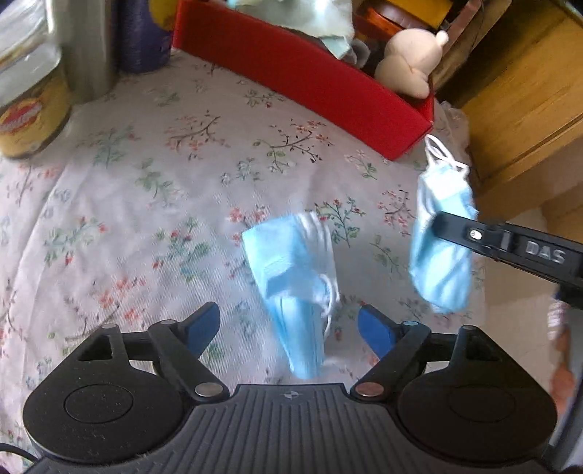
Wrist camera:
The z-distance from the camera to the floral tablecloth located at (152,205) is 17.0cm.
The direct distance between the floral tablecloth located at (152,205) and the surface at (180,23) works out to 20.0cm.
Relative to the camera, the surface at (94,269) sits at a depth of 14.3cm.
